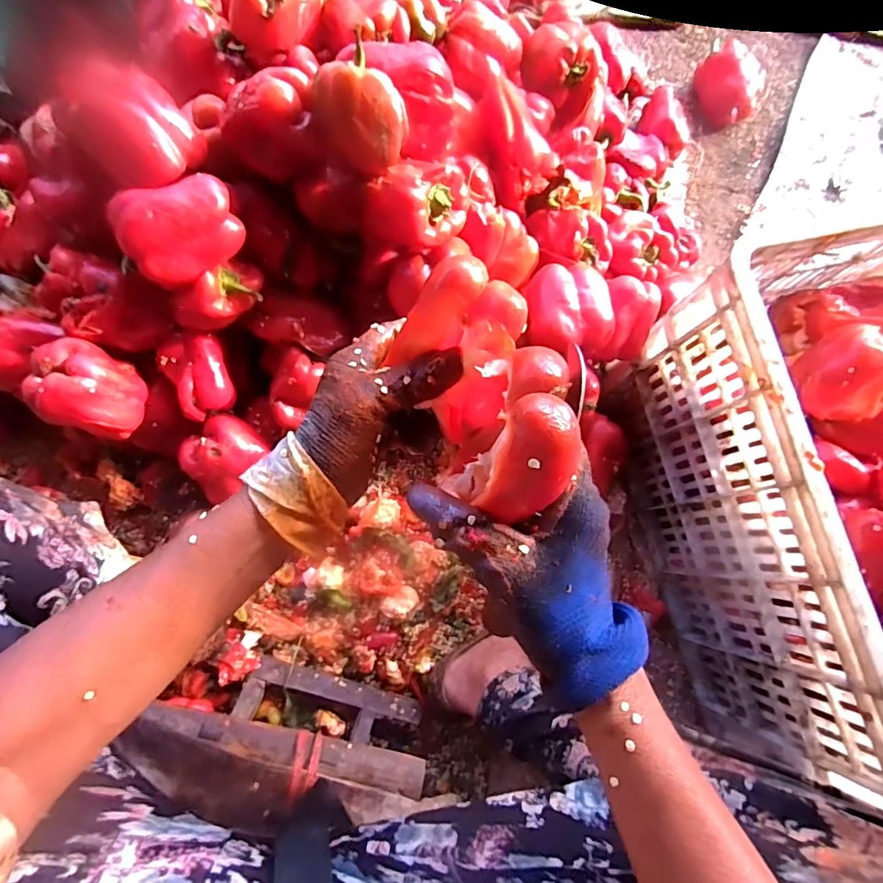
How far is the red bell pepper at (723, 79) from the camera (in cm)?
82.8
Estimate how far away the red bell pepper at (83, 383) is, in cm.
53.2
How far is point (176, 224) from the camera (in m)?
0.444
